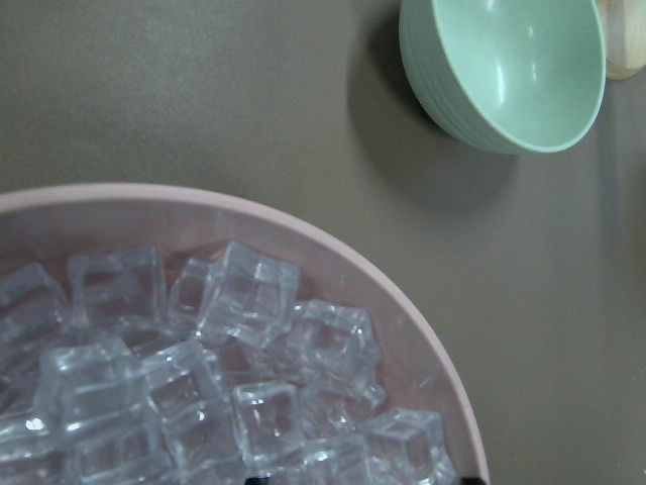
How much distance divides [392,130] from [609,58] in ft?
0.743

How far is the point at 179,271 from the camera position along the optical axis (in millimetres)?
171

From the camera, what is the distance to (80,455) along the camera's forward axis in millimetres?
141

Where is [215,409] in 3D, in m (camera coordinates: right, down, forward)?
(-0.037, 0.058, 0.160)

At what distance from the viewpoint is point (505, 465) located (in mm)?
289

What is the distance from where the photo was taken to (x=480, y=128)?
8.99 inches

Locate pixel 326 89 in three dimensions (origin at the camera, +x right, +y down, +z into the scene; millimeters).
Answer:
(1, -80, 246)

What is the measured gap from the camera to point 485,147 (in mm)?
249

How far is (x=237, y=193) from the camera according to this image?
0.218 meters

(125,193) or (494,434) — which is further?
(494,434)

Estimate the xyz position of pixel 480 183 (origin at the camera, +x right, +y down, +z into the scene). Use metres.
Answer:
(0.100, -0.037, 0.298)

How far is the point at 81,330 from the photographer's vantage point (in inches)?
6.00

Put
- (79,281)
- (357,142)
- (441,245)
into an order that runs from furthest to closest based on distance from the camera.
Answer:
(441,245)
(357,142)
(79,281)

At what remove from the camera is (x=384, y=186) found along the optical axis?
0.260 meters

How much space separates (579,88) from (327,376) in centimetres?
23.1

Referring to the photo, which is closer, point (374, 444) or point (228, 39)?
point (374, 444)

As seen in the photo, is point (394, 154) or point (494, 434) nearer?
point (394, 154)

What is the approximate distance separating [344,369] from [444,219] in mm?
132

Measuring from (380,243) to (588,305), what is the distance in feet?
0.632

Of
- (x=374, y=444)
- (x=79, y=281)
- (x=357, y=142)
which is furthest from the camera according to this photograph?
(x=357, y=142)

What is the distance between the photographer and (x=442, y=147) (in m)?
0.284

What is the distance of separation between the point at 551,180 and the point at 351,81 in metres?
0.173

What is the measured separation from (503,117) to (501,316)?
0.126 metres
